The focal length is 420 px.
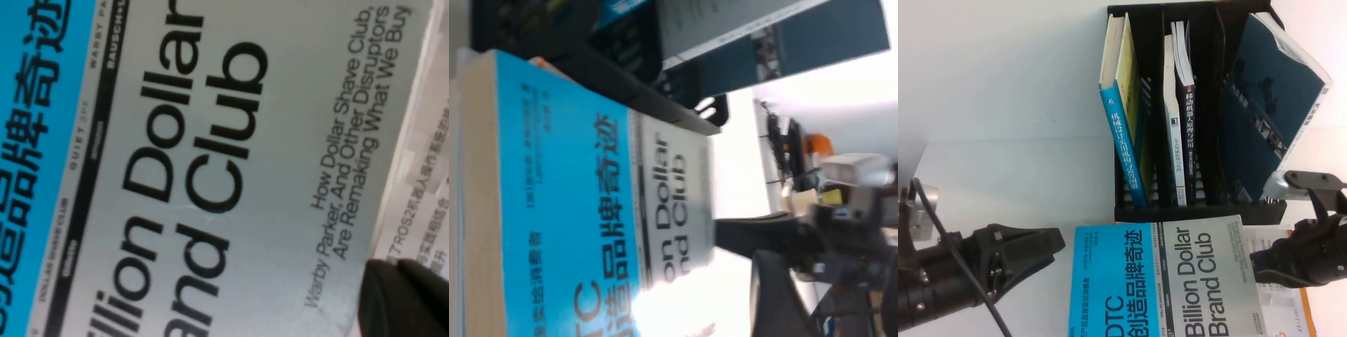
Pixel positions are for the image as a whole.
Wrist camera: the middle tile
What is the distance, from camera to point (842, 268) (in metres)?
0.346

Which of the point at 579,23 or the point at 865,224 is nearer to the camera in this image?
the point at 579,23

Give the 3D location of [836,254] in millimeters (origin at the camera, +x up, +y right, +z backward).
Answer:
(-62, 134, -346)

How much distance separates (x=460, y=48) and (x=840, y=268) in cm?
33.5

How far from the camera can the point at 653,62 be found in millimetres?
321

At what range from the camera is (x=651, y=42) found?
0.319m

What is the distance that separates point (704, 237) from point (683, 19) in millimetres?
177

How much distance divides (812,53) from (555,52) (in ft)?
0.854

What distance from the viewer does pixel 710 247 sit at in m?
0.374

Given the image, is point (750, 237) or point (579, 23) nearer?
point (579, 23)

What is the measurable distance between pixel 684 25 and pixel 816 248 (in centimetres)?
20.5

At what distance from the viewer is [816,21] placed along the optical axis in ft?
1.352

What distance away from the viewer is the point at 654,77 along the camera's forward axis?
1.063ft

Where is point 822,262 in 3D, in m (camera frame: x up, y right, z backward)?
(-0.068, 0.122, -0.346)

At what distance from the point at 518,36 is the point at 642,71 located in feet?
0.295

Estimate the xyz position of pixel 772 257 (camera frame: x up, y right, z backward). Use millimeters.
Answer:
(-20, 25, -107)

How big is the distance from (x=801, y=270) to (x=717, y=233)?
0.077 metres

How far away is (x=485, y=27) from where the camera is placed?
0.306m

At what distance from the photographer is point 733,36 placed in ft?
0.985

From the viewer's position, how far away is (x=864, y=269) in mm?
347

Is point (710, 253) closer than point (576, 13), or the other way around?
point (576, 13)
